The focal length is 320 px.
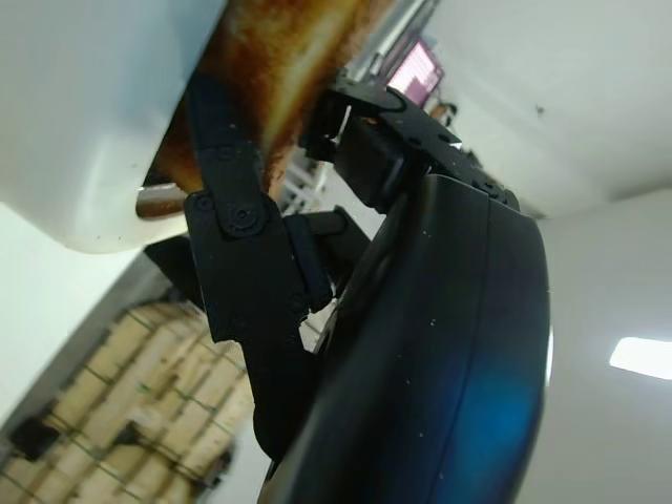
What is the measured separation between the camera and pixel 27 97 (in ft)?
0.233

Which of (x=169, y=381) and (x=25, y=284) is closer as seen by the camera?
(x=25, y=284)

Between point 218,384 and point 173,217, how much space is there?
14.210 ft

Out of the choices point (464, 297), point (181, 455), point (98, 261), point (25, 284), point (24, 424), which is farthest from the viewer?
point (181, 455)

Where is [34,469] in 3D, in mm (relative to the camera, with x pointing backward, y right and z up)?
(-2924, -2829, -2170)

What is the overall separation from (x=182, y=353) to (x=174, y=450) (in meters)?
1.051

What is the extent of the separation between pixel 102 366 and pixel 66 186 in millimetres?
4203

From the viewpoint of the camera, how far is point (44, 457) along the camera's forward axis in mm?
2986

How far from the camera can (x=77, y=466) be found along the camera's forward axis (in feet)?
10.169

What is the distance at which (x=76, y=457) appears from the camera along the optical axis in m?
3.110

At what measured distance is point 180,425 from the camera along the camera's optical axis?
3586 mm

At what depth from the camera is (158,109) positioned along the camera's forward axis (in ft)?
0.268

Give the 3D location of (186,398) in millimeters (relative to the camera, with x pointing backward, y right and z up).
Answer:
(-3675, -1620, -1772)

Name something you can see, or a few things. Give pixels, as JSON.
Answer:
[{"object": "toast", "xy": [284, 63]}]

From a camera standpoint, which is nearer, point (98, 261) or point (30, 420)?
point (98, 261)

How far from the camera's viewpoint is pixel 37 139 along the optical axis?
2.97 inches

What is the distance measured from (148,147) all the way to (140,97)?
15 millimetres

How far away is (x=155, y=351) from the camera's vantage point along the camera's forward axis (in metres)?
3.567
